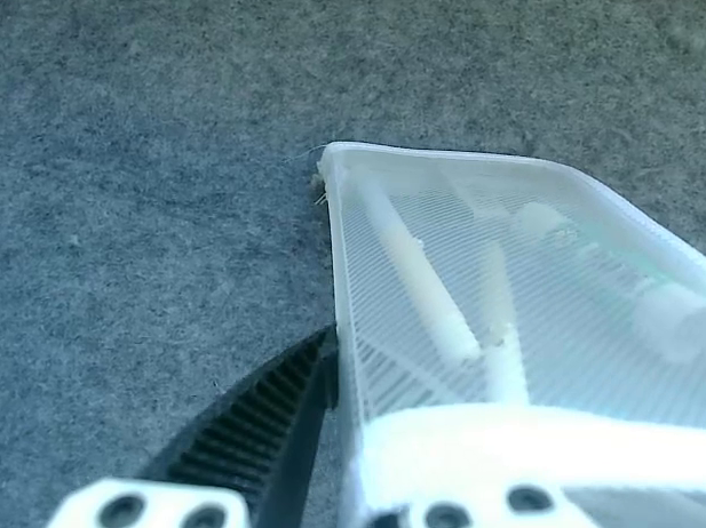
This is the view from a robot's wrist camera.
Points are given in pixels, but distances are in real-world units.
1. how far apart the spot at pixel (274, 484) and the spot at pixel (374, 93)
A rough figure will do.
9 inches.
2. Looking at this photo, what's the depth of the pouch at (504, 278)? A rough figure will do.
9 inches.
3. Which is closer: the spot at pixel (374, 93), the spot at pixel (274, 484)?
The spot at pixel (274, 484).
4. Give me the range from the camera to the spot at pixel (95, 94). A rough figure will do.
11 inches.
